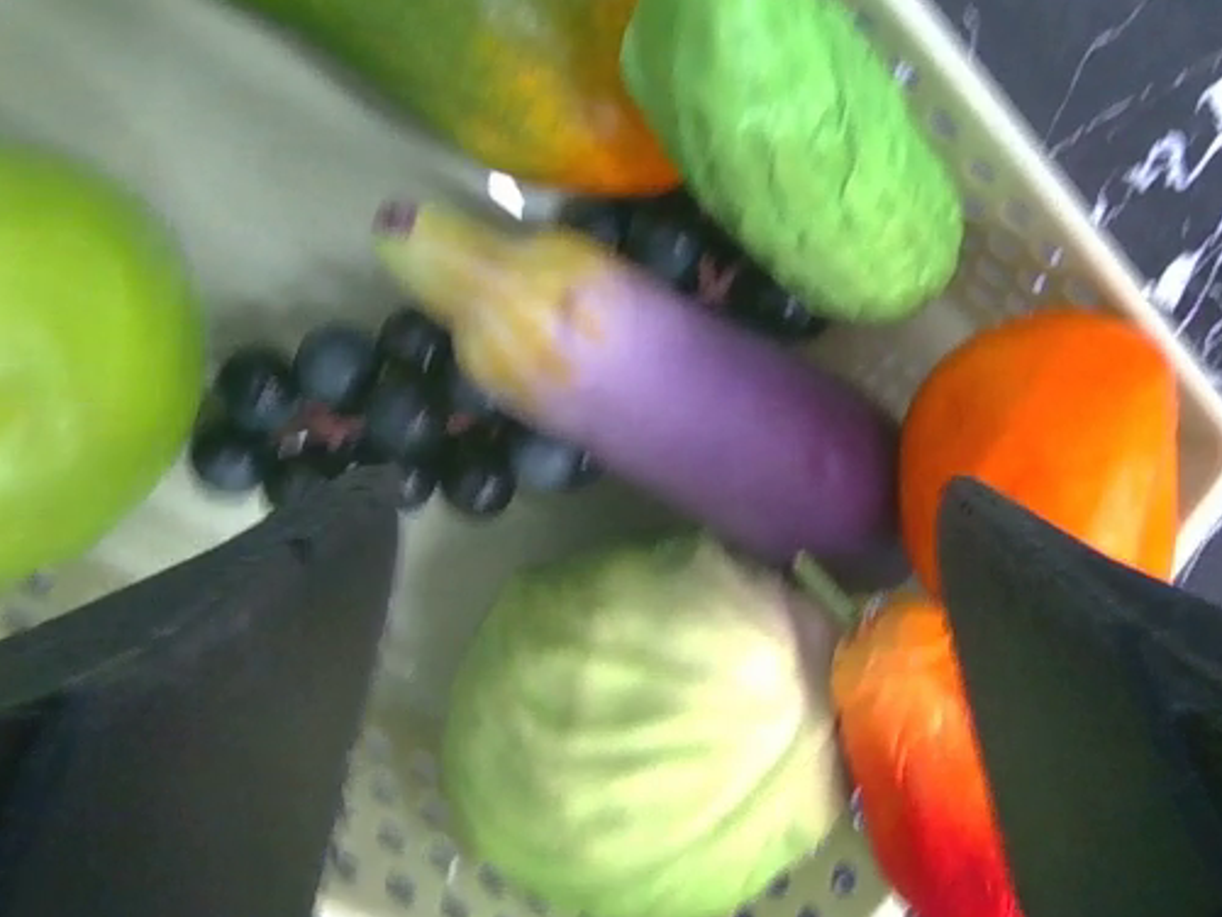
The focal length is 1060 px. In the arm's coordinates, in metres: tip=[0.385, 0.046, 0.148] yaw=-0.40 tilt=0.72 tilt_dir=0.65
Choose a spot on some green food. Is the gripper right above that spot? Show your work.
Green food: pixel (759, 81)
Spot straight below the gripper: (571, 416)
Offset right in the image ≈ 0.028 m
Offset up in the image ≈ 0.056 m
Image right, in the arm's axes = (cos(yaw), sin(yaw)) = (cos(-0.40), sin(-0.40)) = (0.921, -0.389)
Image up, in the arm's axes = (-sin(yaw), cos(yaw)) = (0.389, 0.921)
Move = offset right × image right + offset up × image up = 0.028 × (0.921, -0.389) + 0.056 × (0.389, 0.921) = (0.048, 0.041) m
Target = tip + move = (0.385, 0.046) + (0.048, 0.041) = (0.433, 0.087) m
Length of the move = √(0.048² + 0.041²) = 0.063 m
Lined up (within 0.02 m)? 0.063 ≥ 0.02, so no
